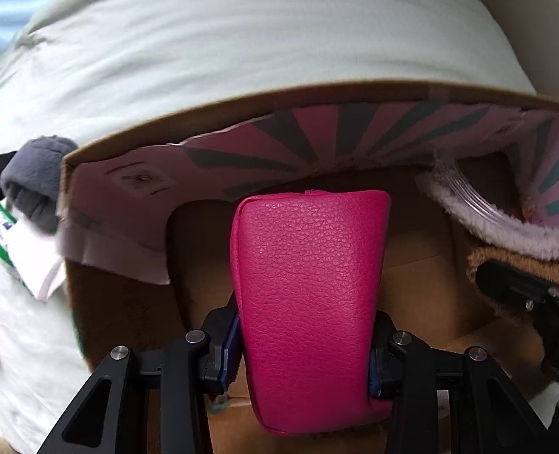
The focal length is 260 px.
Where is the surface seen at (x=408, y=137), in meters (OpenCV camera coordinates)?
(0.061, -0.043, 0.108)

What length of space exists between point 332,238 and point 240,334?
45 mm

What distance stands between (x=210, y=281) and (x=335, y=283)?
0.101 m

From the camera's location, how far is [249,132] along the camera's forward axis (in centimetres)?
9.1

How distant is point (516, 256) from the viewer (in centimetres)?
8.7

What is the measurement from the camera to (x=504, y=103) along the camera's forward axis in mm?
76

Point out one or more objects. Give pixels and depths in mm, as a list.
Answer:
- open cardboard box (384, 92): 78 mm

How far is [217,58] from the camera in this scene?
182 millimetres

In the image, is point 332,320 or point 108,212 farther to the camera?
point 108,212

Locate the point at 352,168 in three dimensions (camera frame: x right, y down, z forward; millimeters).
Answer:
(42, -34, 144)

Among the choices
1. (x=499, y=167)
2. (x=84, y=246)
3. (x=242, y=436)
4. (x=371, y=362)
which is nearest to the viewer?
(x=371, y=362)

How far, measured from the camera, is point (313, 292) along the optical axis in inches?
2.94

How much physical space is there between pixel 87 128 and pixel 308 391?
0.864ft

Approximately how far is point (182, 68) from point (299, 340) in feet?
0.728

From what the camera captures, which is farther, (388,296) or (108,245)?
(388,296)

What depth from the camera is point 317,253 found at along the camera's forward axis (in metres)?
0.076

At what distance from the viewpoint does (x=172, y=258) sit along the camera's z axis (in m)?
0.155

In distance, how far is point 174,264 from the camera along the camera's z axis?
0.508 feet
